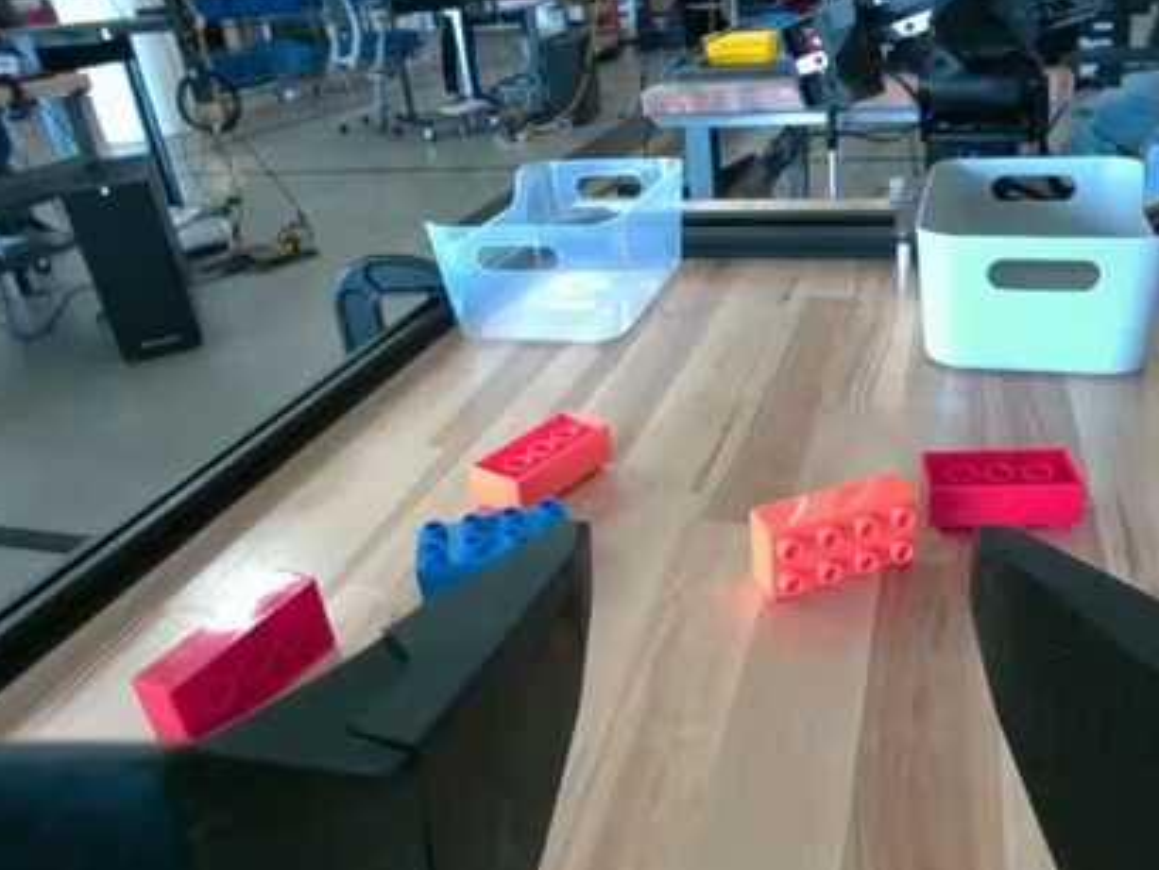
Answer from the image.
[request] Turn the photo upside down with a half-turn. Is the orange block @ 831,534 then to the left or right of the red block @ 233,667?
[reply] Left
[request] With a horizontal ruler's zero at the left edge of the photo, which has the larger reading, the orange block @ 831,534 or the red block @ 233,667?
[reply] The orange block
